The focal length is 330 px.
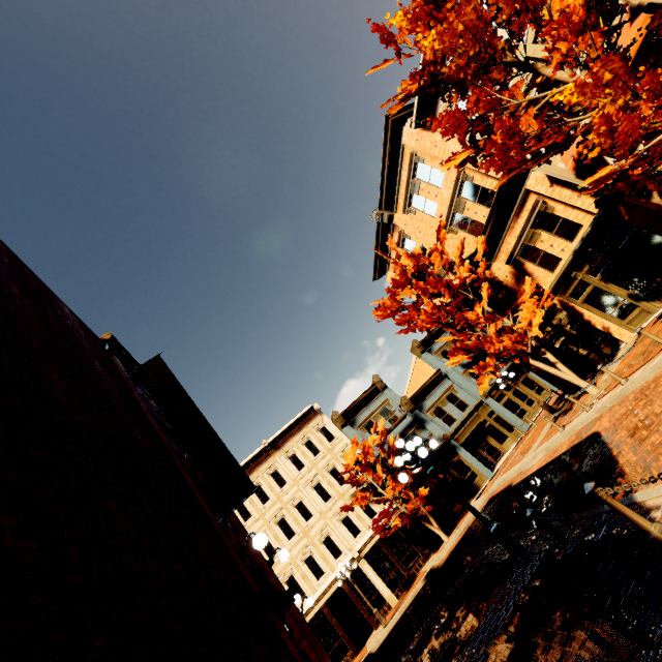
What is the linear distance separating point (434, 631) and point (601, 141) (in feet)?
43.9

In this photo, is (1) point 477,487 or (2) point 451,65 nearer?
(2) point 451,65

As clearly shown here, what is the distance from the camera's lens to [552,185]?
13.9m

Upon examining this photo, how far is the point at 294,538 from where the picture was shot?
22719 mm

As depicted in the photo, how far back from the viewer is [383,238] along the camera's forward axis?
23359mm

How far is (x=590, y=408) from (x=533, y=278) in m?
7.57

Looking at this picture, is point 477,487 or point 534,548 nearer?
point 534,548

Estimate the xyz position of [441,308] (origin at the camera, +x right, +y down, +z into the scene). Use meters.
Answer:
(5.07, -1.02, 15.24)

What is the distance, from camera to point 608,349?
16234 millimetres

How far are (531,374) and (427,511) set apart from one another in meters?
15.6

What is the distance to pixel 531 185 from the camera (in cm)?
1454

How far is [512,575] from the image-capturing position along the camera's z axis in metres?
7.41

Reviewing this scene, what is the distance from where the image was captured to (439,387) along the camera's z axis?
94.6 feet

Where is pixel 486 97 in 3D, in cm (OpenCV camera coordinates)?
(389, -583, 827)

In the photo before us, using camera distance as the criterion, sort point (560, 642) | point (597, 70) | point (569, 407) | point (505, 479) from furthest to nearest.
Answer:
point (505, 479) → point (569, 407) → point (597, 70) → point (560, 642)

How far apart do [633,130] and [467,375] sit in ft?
81.8

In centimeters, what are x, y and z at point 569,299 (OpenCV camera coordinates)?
(1168, -155, 1622)

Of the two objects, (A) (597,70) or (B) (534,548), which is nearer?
(A) (597,70)

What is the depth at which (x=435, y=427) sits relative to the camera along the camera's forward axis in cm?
2639

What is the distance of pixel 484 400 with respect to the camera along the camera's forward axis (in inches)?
1089

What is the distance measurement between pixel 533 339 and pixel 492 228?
20.1 feet

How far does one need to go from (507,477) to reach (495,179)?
50.2 ft

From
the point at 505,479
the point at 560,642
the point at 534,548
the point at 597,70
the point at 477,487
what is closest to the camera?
the point at 560,642
